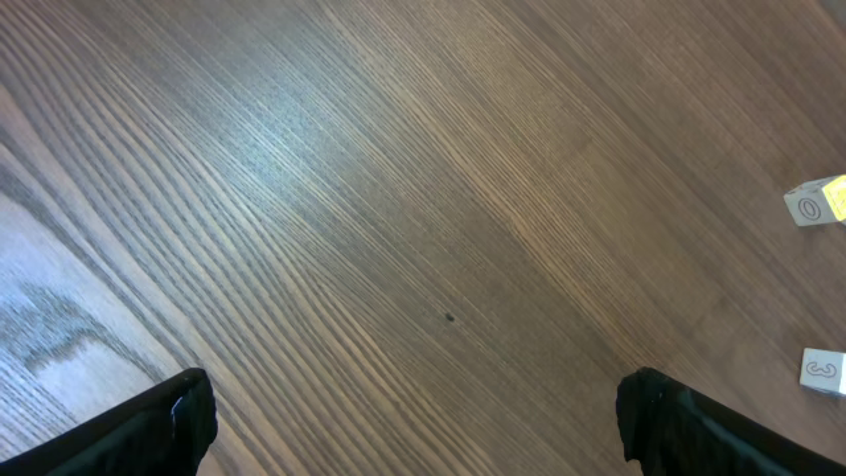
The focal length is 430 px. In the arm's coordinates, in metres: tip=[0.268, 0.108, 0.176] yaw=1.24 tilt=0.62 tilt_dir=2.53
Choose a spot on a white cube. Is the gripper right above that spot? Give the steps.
White cube: at (824, 362)
Where the gripper would land: (364, 328)
Offset right in the picture ≈ 0.357 m
Offset up in the picture ≈ -0.026 m
Picture right, in the arm's axes = (cos(yaw), sin(yaw)) = (cos(1.24), sin(1.24)) = (0.325, 0.946)
Picture up, in the arm's axes = (-sin(yaw), cos(yaw)) = (-0.946, 0.325)
Move = offset right × picture right + offset up × picture up = 0.357 × (0.325, 0.946) + (-0.026) × (-0.946, 0.325) = (0.141, 0.329) m
Target = tip + move = (0.268, 0.108) + (0.141, 0.329) = (0.409, 0.437) m
Distance to move = √(0.141² + 0.329²) = 0.358 m
Lined up (within 0.02 m)? 0.358 ≥ 0.02, so no
